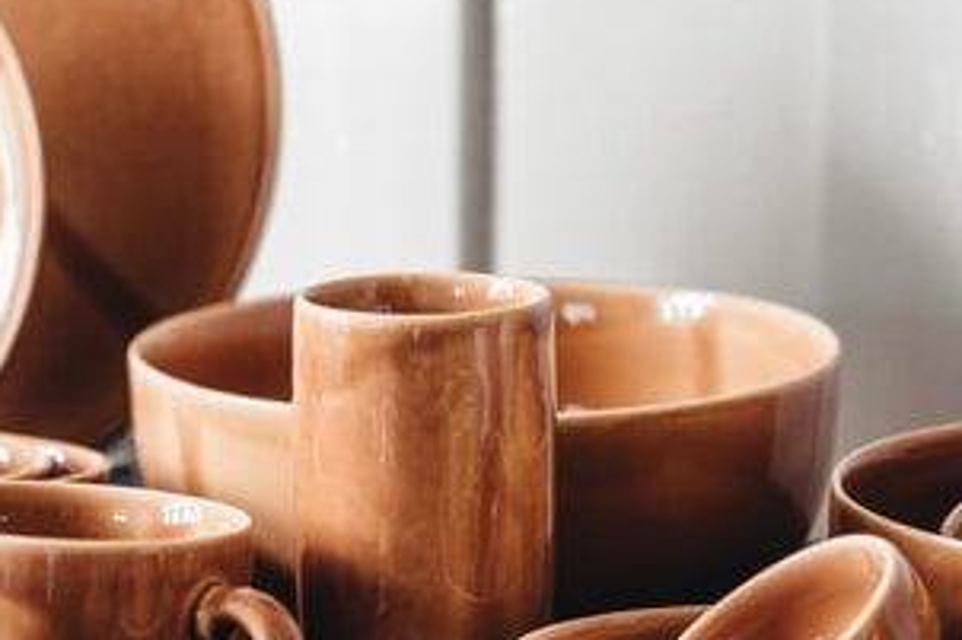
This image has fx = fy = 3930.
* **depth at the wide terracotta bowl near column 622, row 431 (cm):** 116.7
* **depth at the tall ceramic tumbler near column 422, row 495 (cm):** 111.6
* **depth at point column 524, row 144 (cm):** 151.4
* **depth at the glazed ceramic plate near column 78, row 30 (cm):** 140.5
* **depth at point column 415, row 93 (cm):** 153.8
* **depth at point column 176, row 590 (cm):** 108.7
